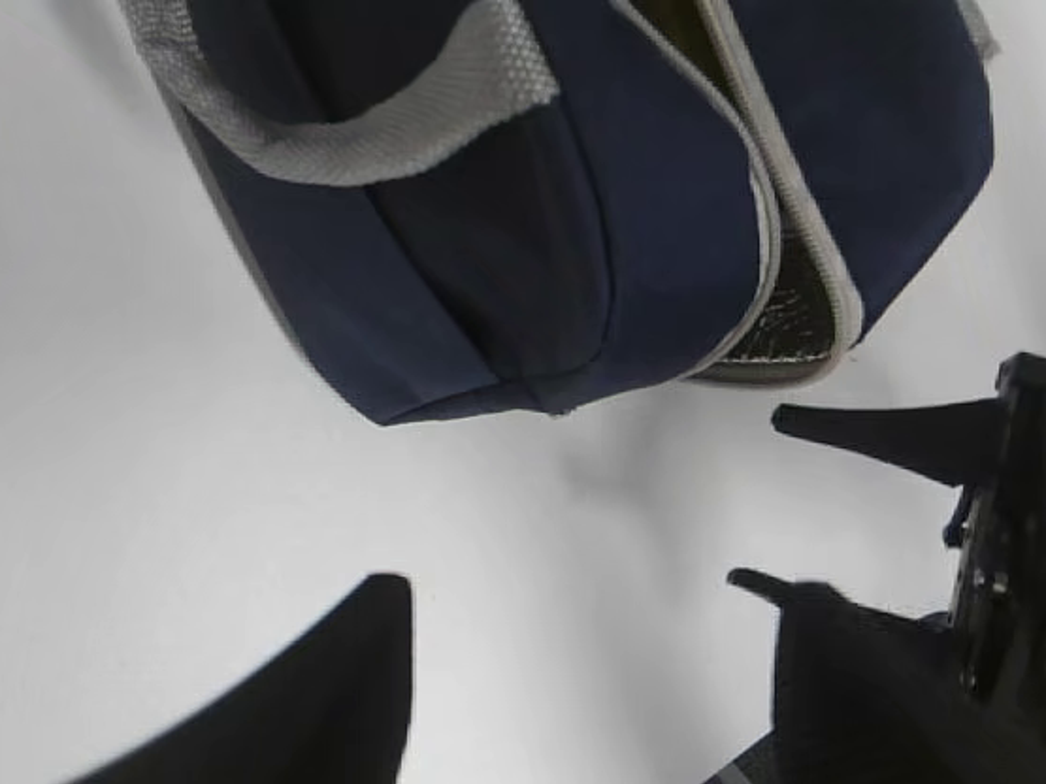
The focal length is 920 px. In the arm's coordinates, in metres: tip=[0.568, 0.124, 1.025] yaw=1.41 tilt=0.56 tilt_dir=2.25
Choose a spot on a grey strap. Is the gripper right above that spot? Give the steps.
Grey strap: pixel (487, 76)
Where the gripper would land: (335, 525)
Gap right in the image ≈ -0.001 m
Gap up in the image ≈ 0.096 m
Image right, in the arm's axes = (cos(yaw), sin(yaw)) = (cos(1.41), sin(1.41)) = (0.160, 0.987)
Image up, in the arm's axes = (-sin(yaw), cos(yaw)) = (-0.987, 0.160)
Move = gap right · image right + gap up · image up = -0.001 · (0.160, 0.987) + 0.096 · (-0.987, 0.160) = (-0.095, 0.014) m
Target = tip + move = (0.568, 0.124) + (-0.095, 0.014) = (0.473, 0.138) m
Distance to move = √((-0.095)² + 0.014²) = 0.096 m
Lined up (within 0.02 m)? 0.096 ≥ 0.02, so no
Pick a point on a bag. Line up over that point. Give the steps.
Bag: pixel (545, 206)
Where the gripper would land: (335, 525)
Gap right in the image ≈ 0.012 m
Gap up in the image ≈ 0.076 m
Image right, in the arm's axes = (cos(yaw), sin(yaw)) = (cos(1.41), sin(1.41)) = (0.160, 0.987)
Image up, in the arm's axes = (-sin(yaw), cos(yaw)) = (-0.987, 0.160)
Move = gap right · image right + gap up · image up = 0.012 · (0.160, 0.987) + 0.076 · (-0.987, 0.160) = (-0.073, 0.024) m
Target = tip + move = (0.568, 0.124) + (-0.073, 0.024) = (0.495, 0.148) m
Distance to move = √((-0.073)² + 0.024²) = 0.077 m
Lined up before the move (within 0.02 m)? 0.077 ≥ 0.02, so no
